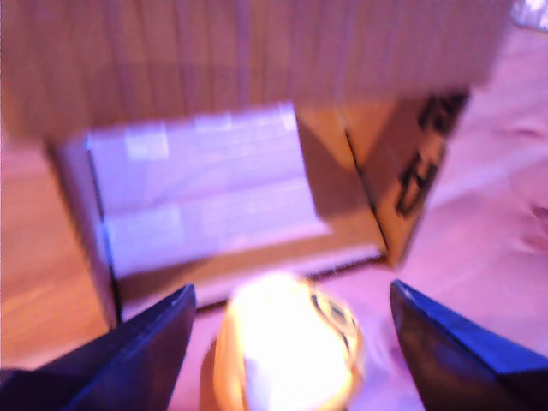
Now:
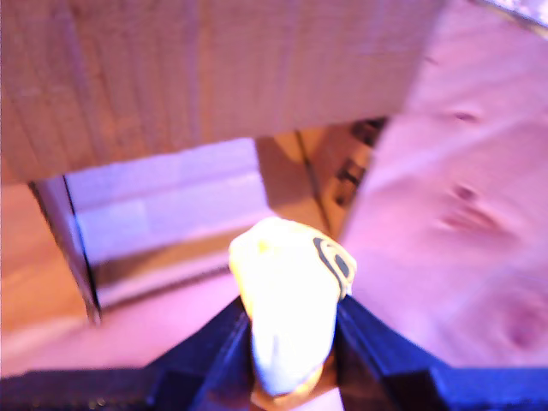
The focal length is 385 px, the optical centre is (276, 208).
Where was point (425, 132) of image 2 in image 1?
[487, 148]
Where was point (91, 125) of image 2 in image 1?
[119, 68]
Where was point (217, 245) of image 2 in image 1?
[259, 258]
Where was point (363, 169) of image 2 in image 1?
[433, 168]
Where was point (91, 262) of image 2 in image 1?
[116, 273]
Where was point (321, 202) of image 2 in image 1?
[378, 214]
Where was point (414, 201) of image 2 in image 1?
[485, 219]
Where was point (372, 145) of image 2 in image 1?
[445, 133]
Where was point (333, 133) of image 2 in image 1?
[393, 128]
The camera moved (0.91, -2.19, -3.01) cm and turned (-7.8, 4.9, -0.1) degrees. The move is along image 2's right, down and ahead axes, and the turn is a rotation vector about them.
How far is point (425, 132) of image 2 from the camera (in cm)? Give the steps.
In image 1: (487, 148)
Lens distortion: small
Without the rotation = (487, 148) rotated by (7.8, -4.9, 0.1) degrees = (452, 97)
Shift in y = 97 - 132 = -35 px
Pixels from centre = 97 - 208 = -111 px
Depth = (focal length * move down - pixels from centre * move ahead) / shift = (385 * (-2.19) - (-111) * (-3.01)) / (-35) = (-843.15 - 334.11) / (-35) = -1177.26 / (-35) = 33.6 cm
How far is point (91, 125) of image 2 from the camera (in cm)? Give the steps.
In image 1: (119, 68)
Lens distortion: small
Without the rotation = (119, 68) rotated by (7.8, -4.9, 0.1) degrees = (68, -3)
Shift in y = -3 - 125 = -128 px
Pixels from centre = -3 - 208 = -211 px
Depth = (focal length * move down - pixels from centre * move ahead) / shift = (385 * (-2.19) - (-211) * (-3.01)) / (-128) = (-843.15 - 635.11) / (-128) = -1478.26 / (-128) = 11.5 cm
